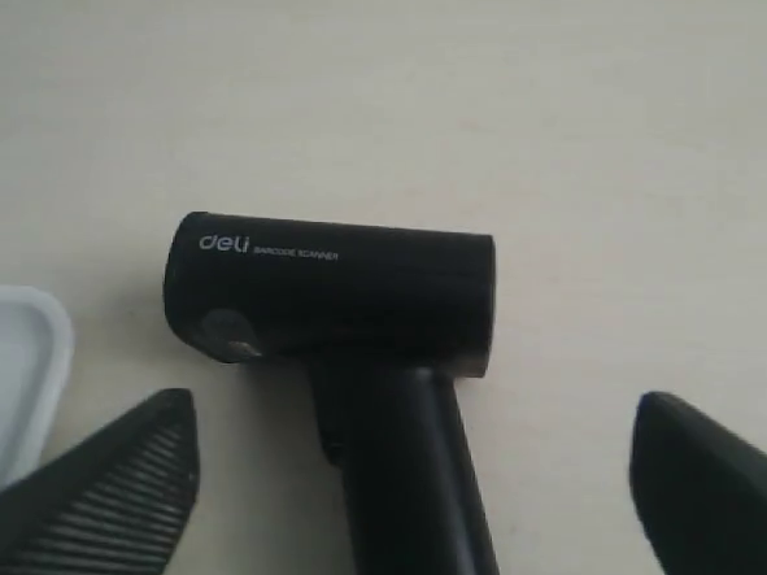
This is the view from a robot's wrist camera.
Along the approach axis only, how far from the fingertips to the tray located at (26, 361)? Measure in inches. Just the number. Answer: 5
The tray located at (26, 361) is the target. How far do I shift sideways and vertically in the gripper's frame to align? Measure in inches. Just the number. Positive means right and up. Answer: [-6, -2]
